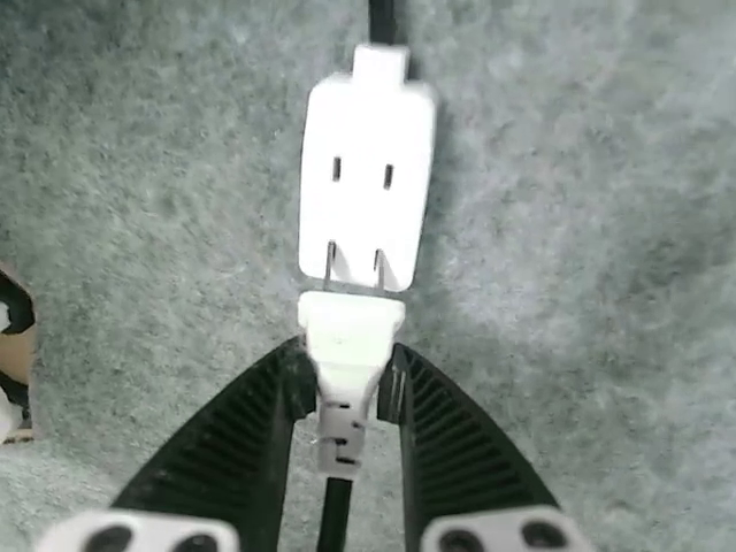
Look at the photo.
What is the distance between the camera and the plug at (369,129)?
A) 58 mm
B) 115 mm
B
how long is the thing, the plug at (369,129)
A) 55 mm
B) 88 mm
A
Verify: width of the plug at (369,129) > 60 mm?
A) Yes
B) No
B
